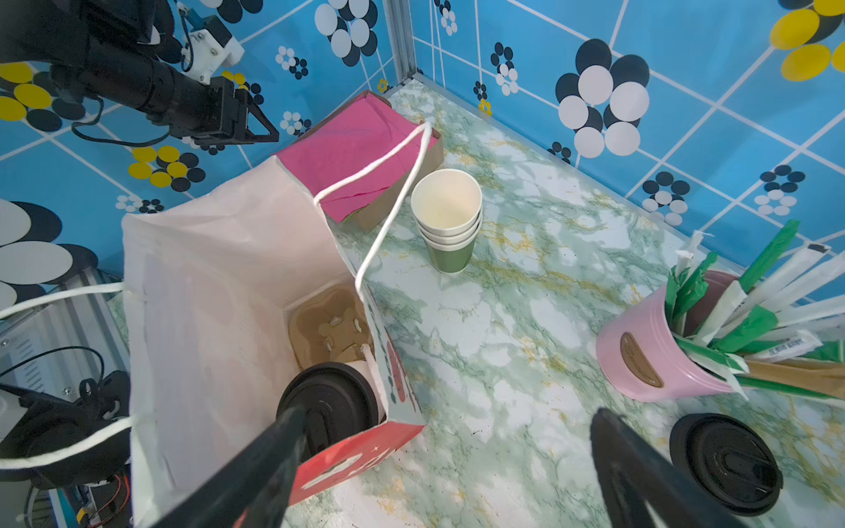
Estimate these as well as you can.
Question: sideways + vertical offset from gripper axis to the black lid at (717, 449)
(in centimeters)
Answer: About 29.9 centimetres to the right and 22.8 centimetres down.

Question: How deep is the black lid at (717, 449) relative to the fingertips, in the gripper's pointing direction, in centimeters?
Answer: I'd say 13.8 centimetres.

